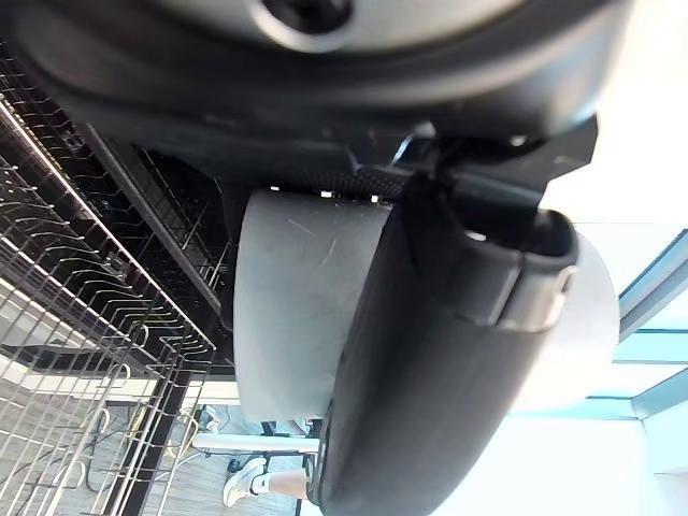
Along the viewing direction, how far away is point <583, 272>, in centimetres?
10.0 centimetres or so.

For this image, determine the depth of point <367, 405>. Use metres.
It's roughly 0.066 metres from the lens.

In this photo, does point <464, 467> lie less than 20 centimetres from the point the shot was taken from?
Yes.

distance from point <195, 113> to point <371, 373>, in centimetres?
About 5.3 centimetres apart.

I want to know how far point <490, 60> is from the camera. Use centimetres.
About 4.0 centimetres from the camera.

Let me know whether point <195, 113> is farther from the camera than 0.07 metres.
No.

